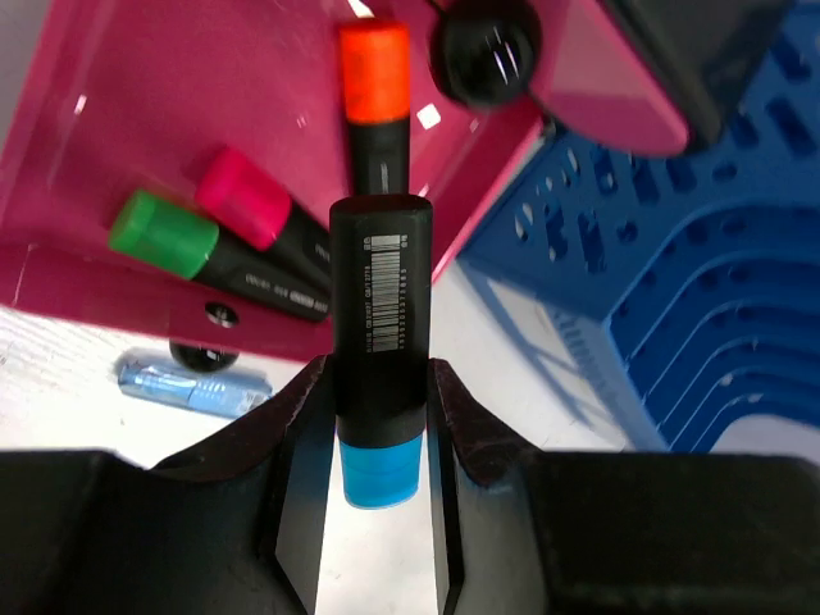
For a two-finger grasp, how wide is the pink cap seen at column 244, row 196? No need to be exact. Say it as you would aloud. -> Four centimetres
Can you tell how far the green cap seen at column 163, row 235 is from the camera? No need to be exact. Say it as you would aloud. -> Nineteen centimetres
How far is the green cap seen at column 163, row 235 to the orange cap seen at column 374, row 71? No need to be exact. Say it as you would aloud. -> Ten centimetres
What depth does the camera see the pink cap seen at column 244, row 196 at? No need to be exact. Say it as you would aloud. -> Twenty centimetres
Range to the blue cap seen at column 381, row 474? No need to be exact. Say it as you would aloud. -> Fifteen centimetres
